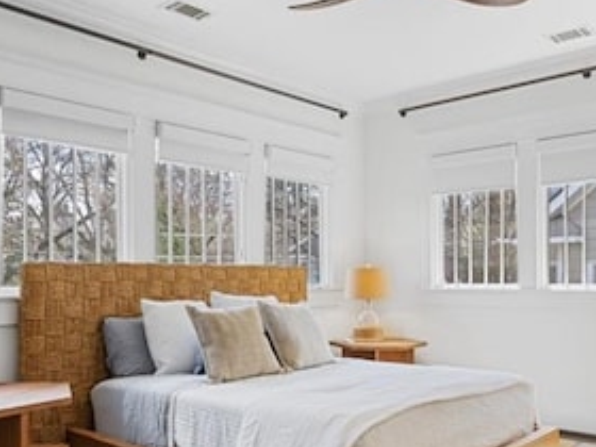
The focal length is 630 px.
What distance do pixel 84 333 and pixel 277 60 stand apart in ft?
7.90

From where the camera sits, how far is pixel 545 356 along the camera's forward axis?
459 cm

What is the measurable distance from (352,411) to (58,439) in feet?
6.44

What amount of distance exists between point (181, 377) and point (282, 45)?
2.39 meters

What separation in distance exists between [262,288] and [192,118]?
133 centimetres

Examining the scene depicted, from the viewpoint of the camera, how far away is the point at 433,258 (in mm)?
5475

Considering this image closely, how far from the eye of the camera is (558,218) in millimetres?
4692

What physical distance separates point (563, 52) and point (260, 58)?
219 centimetres

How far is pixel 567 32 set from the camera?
4.15 metres

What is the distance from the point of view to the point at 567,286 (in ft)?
15.0

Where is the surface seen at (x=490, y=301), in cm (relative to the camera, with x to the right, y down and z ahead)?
(156, 63, 495)

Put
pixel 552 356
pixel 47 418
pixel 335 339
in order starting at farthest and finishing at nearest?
pixel 335 339, pixel 552 356, pixel 47 418

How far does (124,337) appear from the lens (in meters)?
3.80

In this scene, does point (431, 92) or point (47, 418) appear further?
point (431, 92)

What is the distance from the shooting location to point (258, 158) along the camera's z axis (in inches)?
199

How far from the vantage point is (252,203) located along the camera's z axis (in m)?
4.99

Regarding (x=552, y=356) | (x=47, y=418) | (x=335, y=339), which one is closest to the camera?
(x=47, y=418)

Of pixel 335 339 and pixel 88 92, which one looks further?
pixel 335 339

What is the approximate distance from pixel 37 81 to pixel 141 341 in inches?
63.6

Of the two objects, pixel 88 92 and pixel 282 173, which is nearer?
pixel 88 92

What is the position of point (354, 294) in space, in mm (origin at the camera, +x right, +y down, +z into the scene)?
(505, 631, 5438)

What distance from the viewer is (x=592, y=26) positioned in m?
4.03

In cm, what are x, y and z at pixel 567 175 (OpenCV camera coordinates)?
(202, -35, 460)
